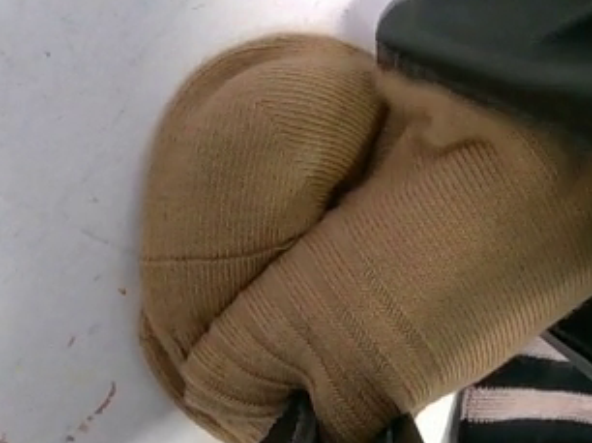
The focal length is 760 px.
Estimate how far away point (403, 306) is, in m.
0.12
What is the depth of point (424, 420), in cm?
20.5
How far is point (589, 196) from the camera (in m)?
0.12
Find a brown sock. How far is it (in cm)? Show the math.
Pixel: (362, 236)
Edge pixels: (181, 405), (473, 107)
Size in the image = √((473 - 181)² + (405 - 107)²) = 417 px
Actual size ≈ 7.6 cm
Distance = focal length · actual size / size in the image = 760 · 7.6 / 417 = 13.9 cm
